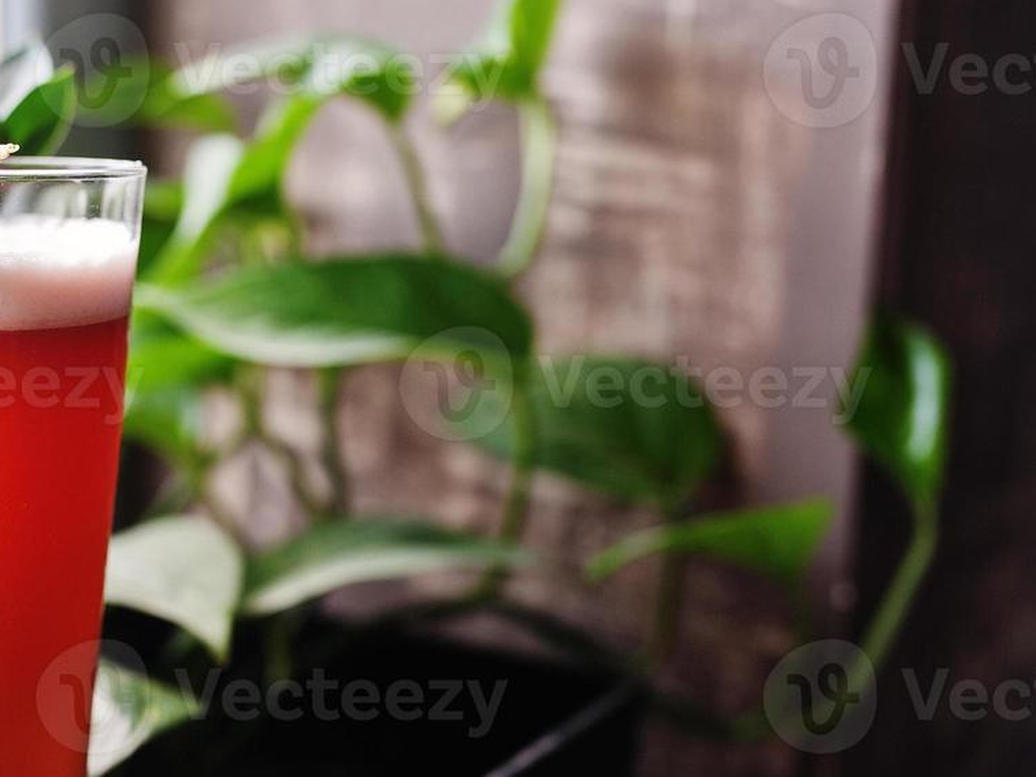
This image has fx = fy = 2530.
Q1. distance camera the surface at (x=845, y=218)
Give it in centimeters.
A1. Approximately 82.9 centimeters.

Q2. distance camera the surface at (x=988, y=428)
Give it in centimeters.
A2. Approximately 94.9 centimeters.

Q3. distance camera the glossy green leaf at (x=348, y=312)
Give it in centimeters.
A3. Approximately 80.0 centimeters.

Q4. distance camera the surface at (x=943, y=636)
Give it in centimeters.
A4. Approximately 93.6 centimeters.

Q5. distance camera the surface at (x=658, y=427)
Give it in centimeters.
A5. Approximately 83.7 centimeters.

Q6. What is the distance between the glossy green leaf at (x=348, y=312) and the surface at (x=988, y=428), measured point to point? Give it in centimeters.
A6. About 29.3 centimeters, straight-line.

